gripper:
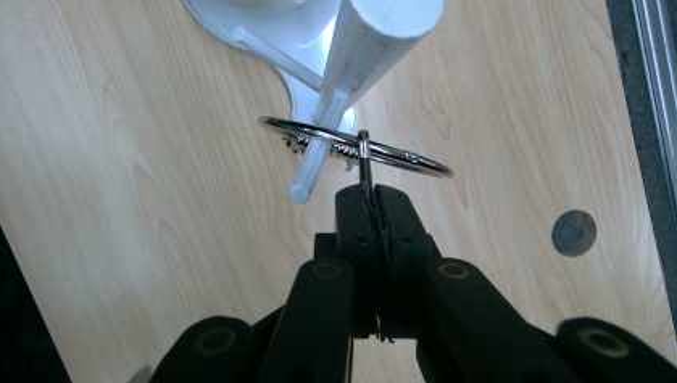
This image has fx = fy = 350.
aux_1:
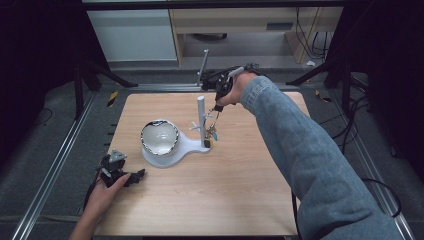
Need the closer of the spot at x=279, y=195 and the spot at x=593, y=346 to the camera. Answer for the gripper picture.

The spot at x=593, y=346

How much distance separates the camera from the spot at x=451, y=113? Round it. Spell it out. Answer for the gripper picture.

Thirty-three centimetres

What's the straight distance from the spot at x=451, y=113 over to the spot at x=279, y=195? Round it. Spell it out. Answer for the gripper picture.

Eighteen centimetres

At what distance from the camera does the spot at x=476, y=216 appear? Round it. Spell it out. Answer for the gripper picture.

Thirty-five centimetres

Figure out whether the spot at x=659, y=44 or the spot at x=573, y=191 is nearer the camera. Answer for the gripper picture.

The spot at x=573, y=191

